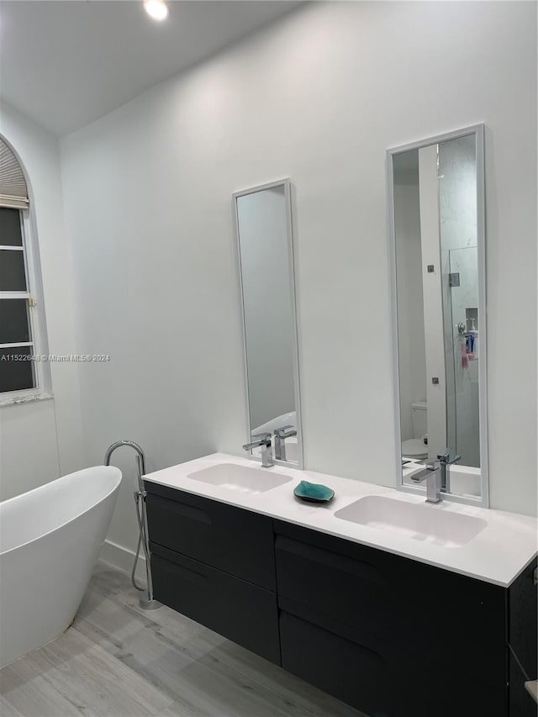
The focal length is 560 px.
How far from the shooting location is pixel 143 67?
2.72 m

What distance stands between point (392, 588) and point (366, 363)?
2.71ft

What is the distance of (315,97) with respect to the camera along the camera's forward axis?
216 centimetres

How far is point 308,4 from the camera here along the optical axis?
2.12 metres

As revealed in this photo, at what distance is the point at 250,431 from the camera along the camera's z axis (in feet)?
8.53

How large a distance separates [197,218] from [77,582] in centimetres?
188

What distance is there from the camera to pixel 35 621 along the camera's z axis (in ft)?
8.59

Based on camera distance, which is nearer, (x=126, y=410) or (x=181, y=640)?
(x=181, y=640)

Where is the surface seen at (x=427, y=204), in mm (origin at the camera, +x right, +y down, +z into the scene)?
(533, -518, 1876)

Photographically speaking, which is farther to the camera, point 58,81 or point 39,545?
point 58,81

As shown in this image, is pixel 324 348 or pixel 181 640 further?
pixel 181 640

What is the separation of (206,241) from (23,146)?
1538mm

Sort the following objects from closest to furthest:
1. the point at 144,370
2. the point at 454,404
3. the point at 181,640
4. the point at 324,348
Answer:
1. the point at 454,404
2. the point at 324,348
3. the point at 181,640
4. the point at 144,370

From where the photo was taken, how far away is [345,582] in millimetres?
1697

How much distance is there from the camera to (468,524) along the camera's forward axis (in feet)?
5.77

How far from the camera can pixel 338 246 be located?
214 cm

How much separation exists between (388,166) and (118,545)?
9.11 feet

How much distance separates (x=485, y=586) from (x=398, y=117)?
1.50 m

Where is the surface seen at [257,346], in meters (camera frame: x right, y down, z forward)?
(-0.05, -0.05, 2.51)

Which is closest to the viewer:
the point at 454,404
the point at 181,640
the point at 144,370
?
the point at 454,404

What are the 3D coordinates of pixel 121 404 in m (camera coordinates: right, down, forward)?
(-0.88, 0.28, 3.34)

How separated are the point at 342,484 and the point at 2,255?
2.52 m

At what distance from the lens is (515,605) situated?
55.6 inches
